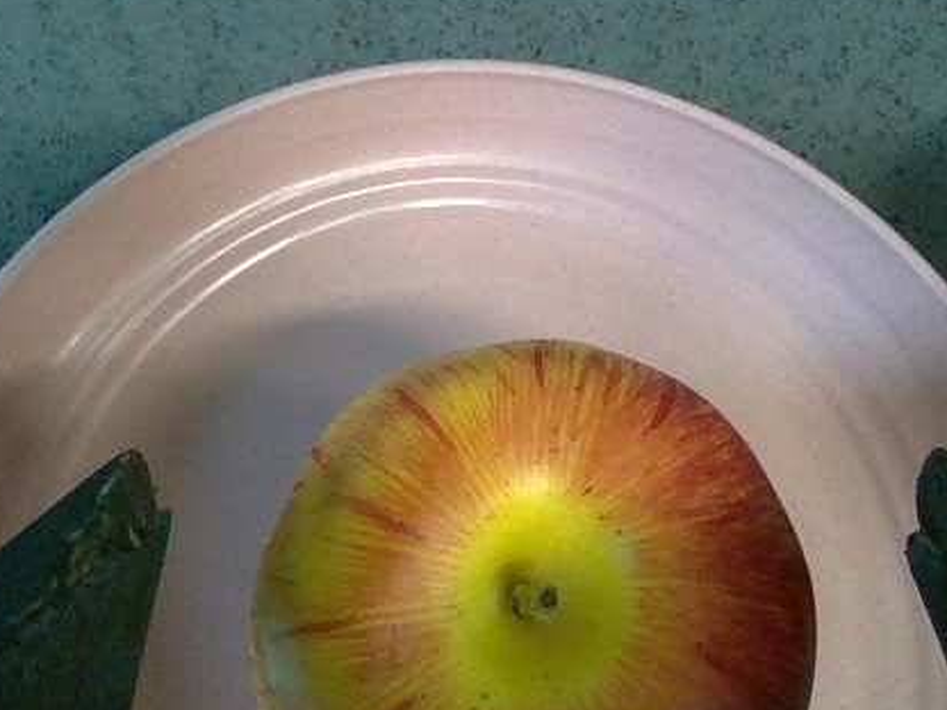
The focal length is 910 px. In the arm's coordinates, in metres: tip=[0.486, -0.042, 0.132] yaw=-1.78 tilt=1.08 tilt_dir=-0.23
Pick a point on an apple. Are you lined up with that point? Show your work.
Apple: pixel (531, 590)
Going straight down, the gripper lands at: (512, 477)
Error right in the picture: about 0.002 m
Error up in the picture: about -0.012 m
Picture right, in the arm's axes = (cos(yaw), sin(yaw)) = (cos(-1.78), sin(-1.78)) = (-0.208, -0.978)
Picture up, in the arm's axes = (-sin(yaw), cos(yaw)) = (0.978, -0.208)
Move = error right * picture right + error up * picture up = 0.002 * (-0.208, -0.978) + (-0.012) * (0.978, -0.208) = (-0.012, 0.001) m
Target = tip + move = (0.486, -0.042) + (-0.012, 0.001) = (0.474, -0.041) m
Distance to move = sqrt((-0.012)^2 + 0.001^2) = 0.012 m
Lined up (within 0.02 m)? 0.012 < 0.02, so yes
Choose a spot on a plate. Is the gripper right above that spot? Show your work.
Plate: pixel (463, 203)
Going straight down, the gripper lands at: (512, 477)
Error right in the picture: about -0.001 m
Error up in the picture: about 0.080 m
Picture right, in the arm's axes = (cos(yaw), sin(yaw)) = (cos(-1.78), sin(-1.78)) = (-0.208, -0.978)
Picture up, in the arm's axes = (-sin(yaw), cos(yaw)) = (0.978, -0.208)
Move = error right * picture right + error up * picture up = -0.001 * (-0.208, -0.978) + 0.080 * (0.978, -0.208) = (0.078, -0.016) m
Target = tip + move = (0.486, -0.042) + (0.078, -0.016) = (0.564, -0.058) m
Distance to move = sqrt(0.078^2 + (-0.016)^2) = 0.080 m
Lined up (within 0.02 m)? 0.080 >= 0.02, so no
